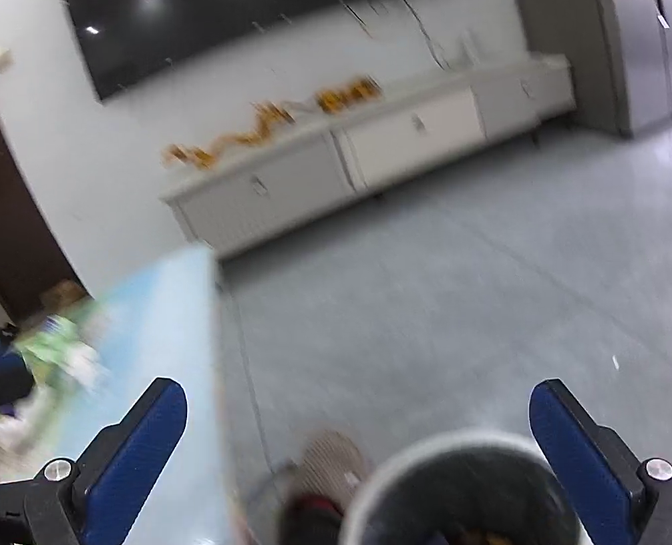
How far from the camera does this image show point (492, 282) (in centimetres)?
104.0

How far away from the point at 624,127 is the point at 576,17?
0.541 meters

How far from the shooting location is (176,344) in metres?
0.401

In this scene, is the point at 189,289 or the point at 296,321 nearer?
the point at 189,289

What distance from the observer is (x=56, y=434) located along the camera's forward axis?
0.334 m

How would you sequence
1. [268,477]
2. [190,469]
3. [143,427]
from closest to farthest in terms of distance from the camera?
[143,427], [190,469], [268,477]

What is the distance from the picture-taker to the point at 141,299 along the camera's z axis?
0.526 metres

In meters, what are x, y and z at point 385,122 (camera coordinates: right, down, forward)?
(0.176, -0.550, 1.428)

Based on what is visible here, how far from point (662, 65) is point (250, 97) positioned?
1896mm

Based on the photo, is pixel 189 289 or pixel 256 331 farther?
pixel 256 331

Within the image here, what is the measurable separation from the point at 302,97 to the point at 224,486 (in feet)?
5.176

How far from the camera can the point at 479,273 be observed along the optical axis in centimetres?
108.7

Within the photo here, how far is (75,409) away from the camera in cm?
36.2

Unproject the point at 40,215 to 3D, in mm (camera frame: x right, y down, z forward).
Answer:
(-1720, -317, 1918)

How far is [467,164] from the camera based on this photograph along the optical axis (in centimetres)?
172.9

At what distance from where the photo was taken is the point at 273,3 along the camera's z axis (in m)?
1.314

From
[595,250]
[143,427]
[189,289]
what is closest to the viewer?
[143,427]

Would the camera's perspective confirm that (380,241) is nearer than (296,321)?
No

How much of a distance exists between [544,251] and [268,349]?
82.4 centimetres

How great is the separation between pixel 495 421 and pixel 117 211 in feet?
5.152

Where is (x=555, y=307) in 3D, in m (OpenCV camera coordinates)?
(0.519, 0.086, 0.877)

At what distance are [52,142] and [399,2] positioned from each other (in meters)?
1.575

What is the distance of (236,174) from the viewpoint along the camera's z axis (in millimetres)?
1340
